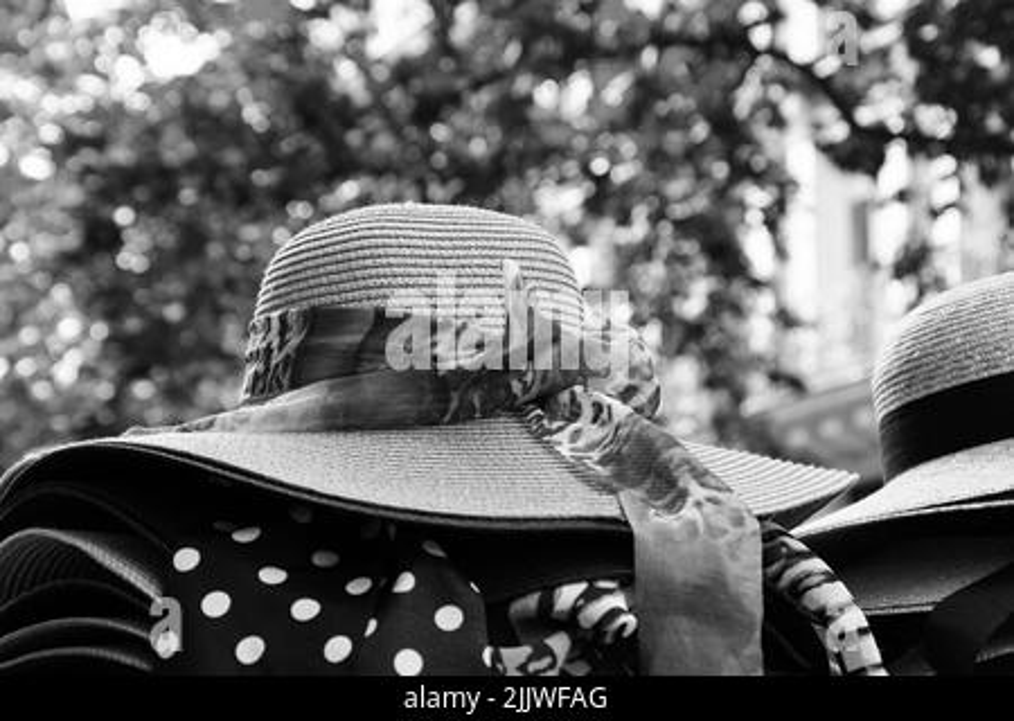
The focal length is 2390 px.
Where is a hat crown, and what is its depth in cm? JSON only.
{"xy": [417, 262], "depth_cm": 130.6}
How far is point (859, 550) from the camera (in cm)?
143.9
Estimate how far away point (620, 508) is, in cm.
120.2
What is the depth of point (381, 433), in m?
1.264
